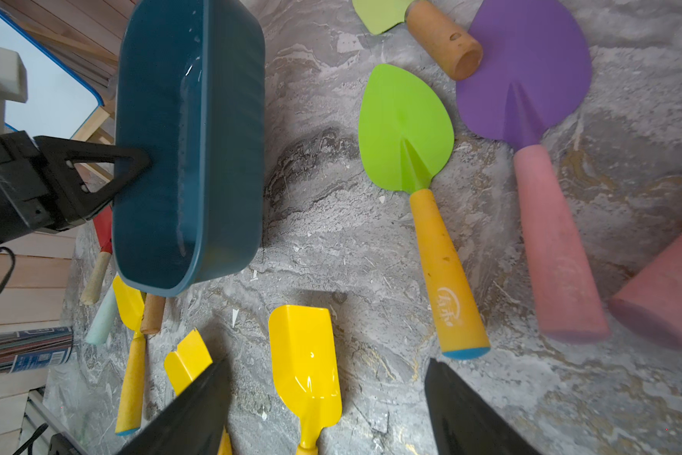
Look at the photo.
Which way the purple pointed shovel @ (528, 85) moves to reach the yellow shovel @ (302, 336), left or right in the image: left.
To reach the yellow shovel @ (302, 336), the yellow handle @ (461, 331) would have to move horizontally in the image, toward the left.
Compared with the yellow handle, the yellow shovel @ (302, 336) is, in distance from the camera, farther.
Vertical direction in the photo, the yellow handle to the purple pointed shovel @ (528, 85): up.
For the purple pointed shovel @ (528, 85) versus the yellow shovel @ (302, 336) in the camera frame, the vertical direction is up.
